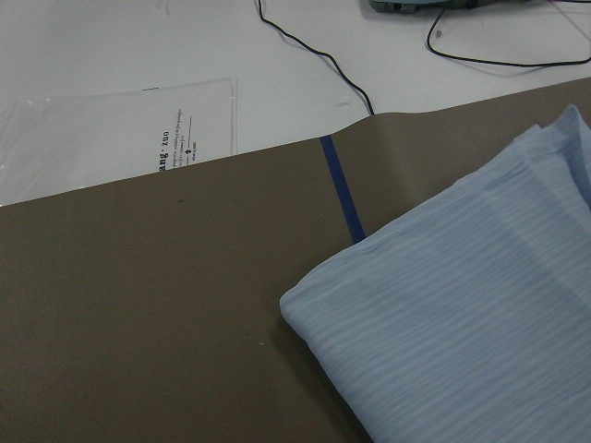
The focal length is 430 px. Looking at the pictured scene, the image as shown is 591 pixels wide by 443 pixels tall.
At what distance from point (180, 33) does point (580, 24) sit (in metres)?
0.595

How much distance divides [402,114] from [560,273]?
0.182 meters

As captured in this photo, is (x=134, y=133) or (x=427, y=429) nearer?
(x=427, y=429)

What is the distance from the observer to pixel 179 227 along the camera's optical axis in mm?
350

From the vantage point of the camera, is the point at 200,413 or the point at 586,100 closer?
the point at 200,413

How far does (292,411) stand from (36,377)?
0.179 meters

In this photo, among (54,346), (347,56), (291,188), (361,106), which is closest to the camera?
(54,346)

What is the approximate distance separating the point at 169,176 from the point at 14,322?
16.4 cm

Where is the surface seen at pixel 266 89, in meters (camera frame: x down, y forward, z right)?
(-0.186, 0.592, -0.041)

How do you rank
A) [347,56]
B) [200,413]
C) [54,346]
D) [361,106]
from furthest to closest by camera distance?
[347,56] > [361,106] > [54,346] > [200,413]

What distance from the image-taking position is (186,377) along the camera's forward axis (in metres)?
0.282

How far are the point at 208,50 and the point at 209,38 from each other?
3.2 cm

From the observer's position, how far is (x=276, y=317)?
11.84 inches

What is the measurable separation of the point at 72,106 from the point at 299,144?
1.333 ft

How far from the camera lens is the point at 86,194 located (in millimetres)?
382

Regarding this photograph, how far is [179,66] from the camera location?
25.25 inches

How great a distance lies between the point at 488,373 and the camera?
263 millimetres

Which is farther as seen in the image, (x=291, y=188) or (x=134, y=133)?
(x=134, y=133)

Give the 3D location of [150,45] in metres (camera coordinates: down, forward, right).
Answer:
(-0.283, 0.681, -0.232)

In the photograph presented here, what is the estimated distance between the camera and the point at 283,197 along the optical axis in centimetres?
35.6

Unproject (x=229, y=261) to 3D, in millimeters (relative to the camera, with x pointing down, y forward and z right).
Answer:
(29, 328, -51)

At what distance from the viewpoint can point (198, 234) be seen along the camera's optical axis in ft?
1.130

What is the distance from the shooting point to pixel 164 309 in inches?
12.27
